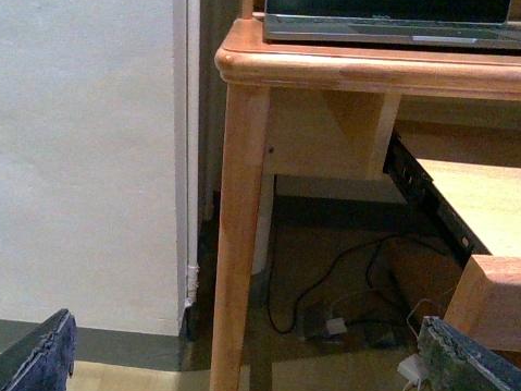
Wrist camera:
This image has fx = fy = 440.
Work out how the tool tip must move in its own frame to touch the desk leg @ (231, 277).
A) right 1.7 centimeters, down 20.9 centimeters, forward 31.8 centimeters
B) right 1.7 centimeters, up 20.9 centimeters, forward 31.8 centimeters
A)

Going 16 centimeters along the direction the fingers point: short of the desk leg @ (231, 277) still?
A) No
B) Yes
B)

